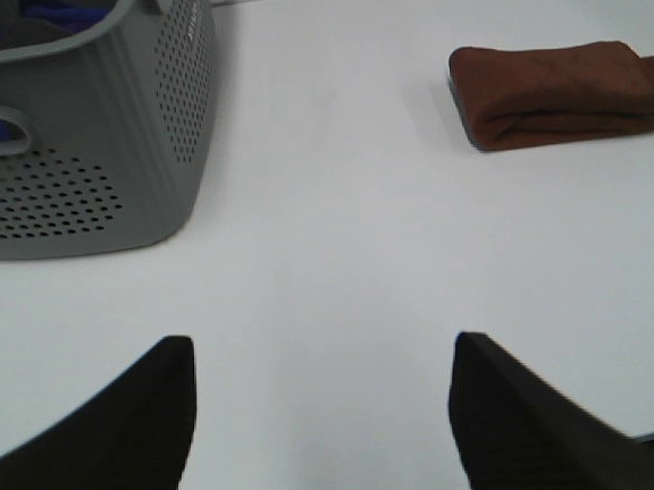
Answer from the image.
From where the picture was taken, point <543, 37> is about 24.0 inches away.
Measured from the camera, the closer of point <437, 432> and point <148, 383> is point <148, 383>.
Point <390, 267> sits 17.3 inches from the camera.
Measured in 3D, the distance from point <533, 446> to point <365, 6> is 25.9 inches.
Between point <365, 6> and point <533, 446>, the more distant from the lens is point <365, 6>.
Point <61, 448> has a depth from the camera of 3.0 inches.
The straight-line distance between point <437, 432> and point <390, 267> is 5.1 inches.
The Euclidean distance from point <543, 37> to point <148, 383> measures 24.9 inches.
